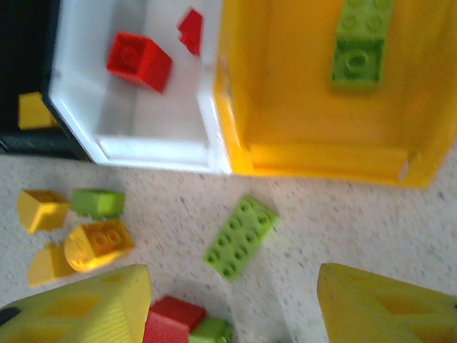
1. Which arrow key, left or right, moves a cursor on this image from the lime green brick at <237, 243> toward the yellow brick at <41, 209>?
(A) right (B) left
B
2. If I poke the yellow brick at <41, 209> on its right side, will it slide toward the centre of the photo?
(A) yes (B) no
B
